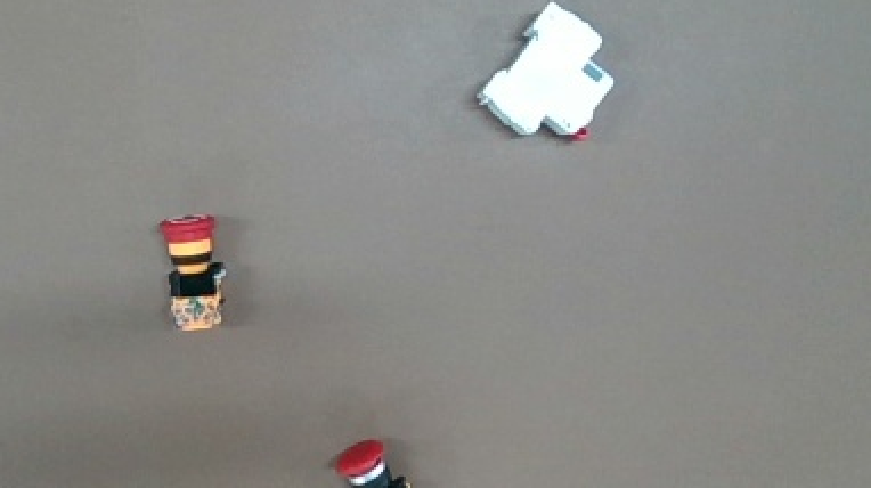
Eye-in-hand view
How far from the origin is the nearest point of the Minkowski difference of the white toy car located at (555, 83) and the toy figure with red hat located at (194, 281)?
Roughly 0.196 m.

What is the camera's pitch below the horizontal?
Roughly 83 degrees.

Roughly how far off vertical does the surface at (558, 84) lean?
Roughly 89 degrees.

